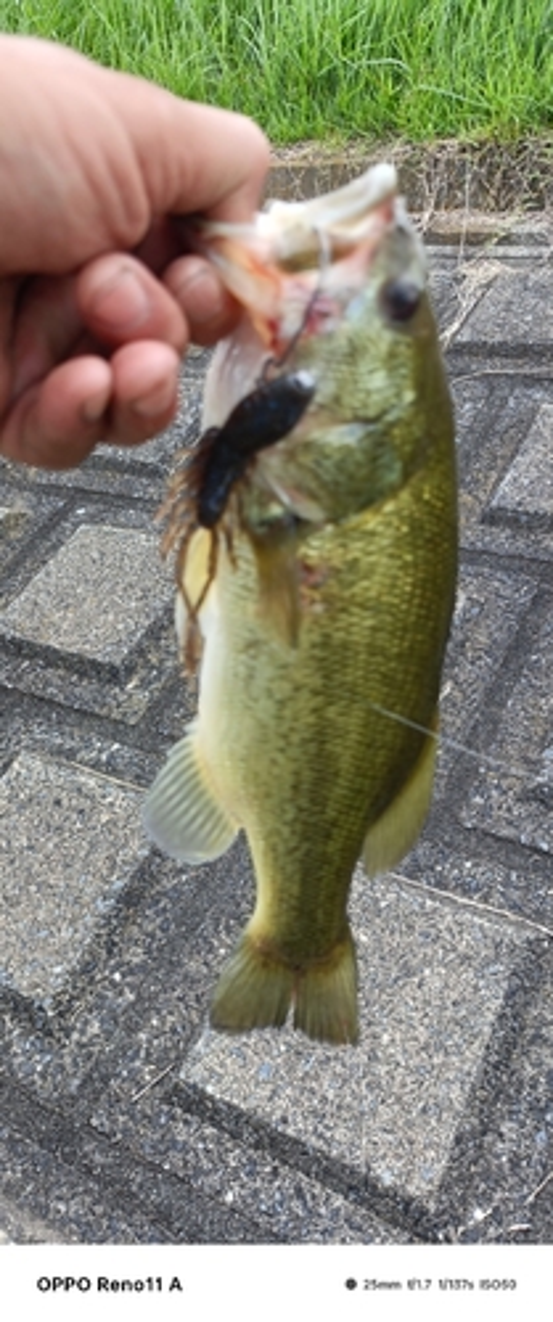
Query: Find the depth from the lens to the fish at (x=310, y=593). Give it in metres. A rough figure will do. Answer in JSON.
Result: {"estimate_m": 0.52}
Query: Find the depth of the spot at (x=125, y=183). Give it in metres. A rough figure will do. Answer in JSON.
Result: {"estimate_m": 0.52}
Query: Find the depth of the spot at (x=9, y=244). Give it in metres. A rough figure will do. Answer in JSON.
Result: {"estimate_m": 0.54}
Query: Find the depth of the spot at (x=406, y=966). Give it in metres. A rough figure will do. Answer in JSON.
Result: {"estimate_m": 0.76}
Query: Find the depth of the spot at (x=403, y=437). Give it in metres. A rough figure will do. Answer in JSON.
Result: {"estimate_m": 0.52}
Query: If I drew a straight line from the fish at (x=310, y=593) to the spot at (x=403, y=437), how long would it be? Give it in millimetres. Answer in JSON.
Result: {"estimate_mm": 51}
